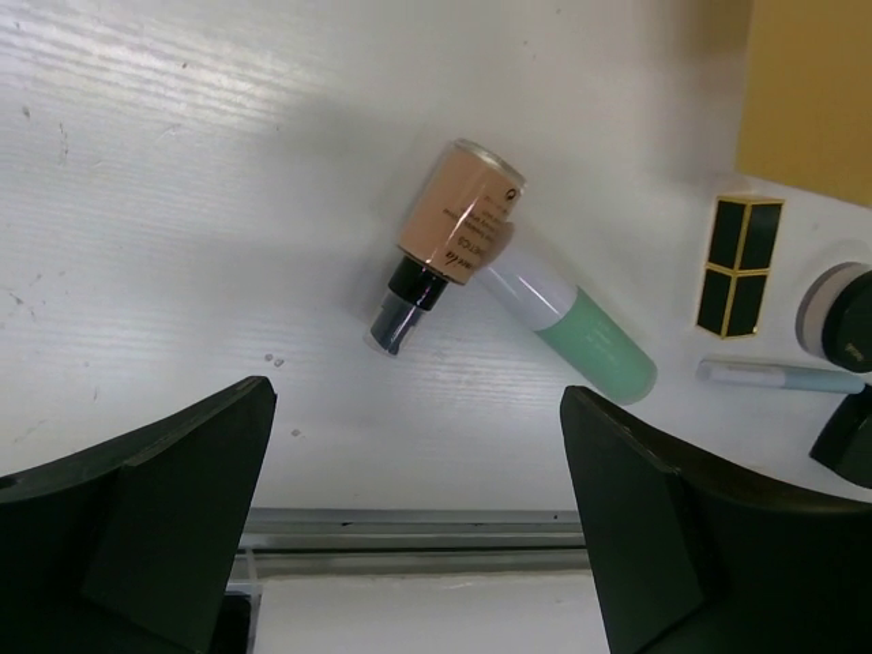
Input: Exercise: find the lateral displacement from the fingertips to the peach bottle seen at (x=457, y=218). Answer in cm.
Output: Right: 1.4 cm
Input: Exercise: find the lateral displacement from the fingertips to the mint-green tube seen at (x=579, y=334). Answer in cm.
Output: Right: 7.5 cm
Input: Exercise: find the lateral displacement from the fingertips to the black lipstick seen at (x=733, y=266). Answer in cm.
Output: Right: 15.8 cm
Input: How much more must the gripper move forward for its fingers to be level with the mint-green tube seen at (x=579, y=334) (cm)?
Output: Approx. 8.2 cm
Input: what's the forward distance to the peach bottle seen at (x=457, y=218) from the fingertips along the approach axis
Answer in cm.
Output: Approx. 9.1 cm
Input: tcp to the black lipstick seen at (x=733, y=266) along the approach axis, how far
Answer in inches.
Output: Approx. 4.7 in
